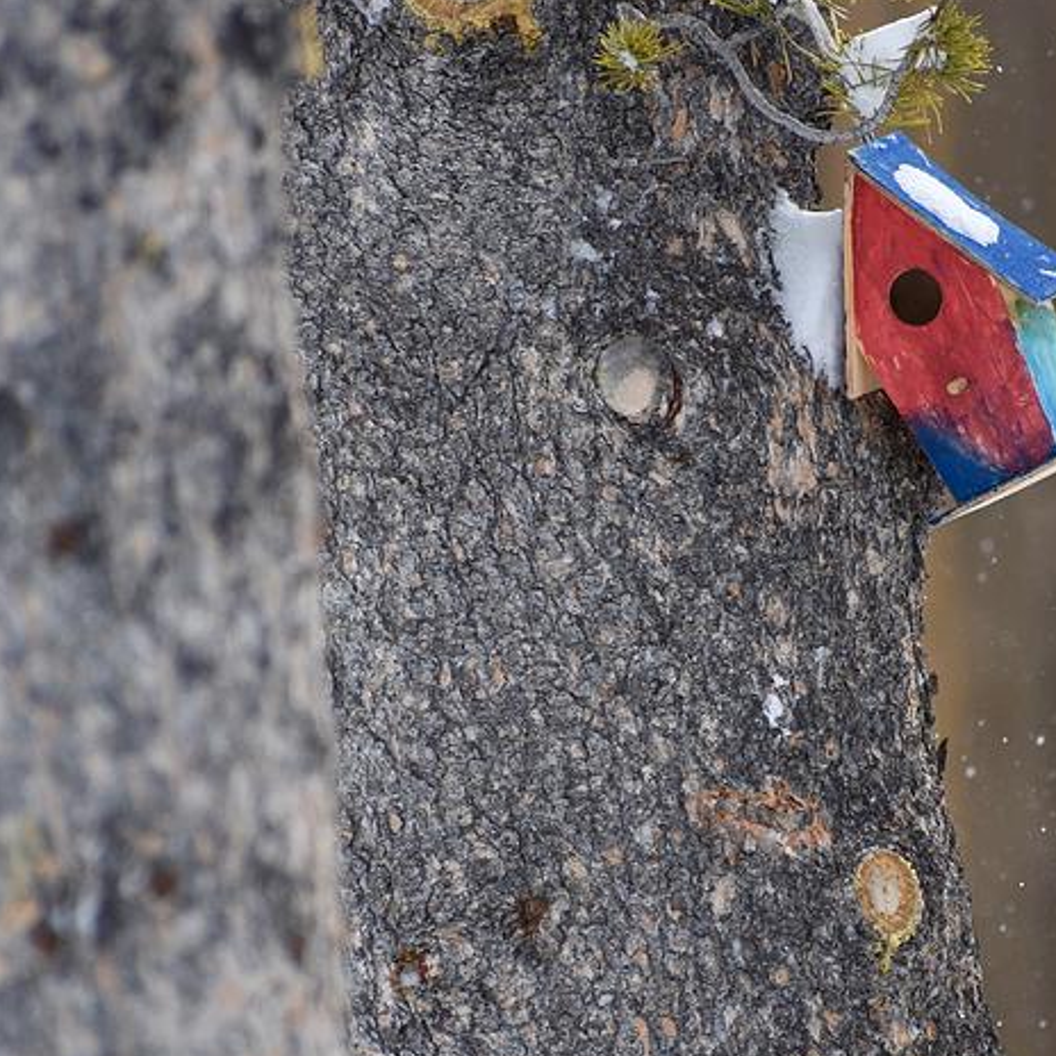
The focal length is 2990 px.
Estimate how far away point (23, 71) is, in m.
1.142
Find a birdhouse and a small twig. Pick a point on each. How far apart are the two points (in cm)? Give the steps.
Birdhouse: at (961, 328), depth: about 165.2 cm
Small twig: at (765, 101), depth: about 160.6 cm
Offset in the image plane: about 16.1 cm
Depth offset = 165.2 - 160.6 = 4.6 cm
Distance = sqrt(offset in the image plane^2 + depth offset^2) = sqrt(16.1^2 + 4.6^2) = 16.7 cm
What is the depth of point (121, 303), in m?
1.139
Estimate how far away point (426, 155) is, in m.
1.545
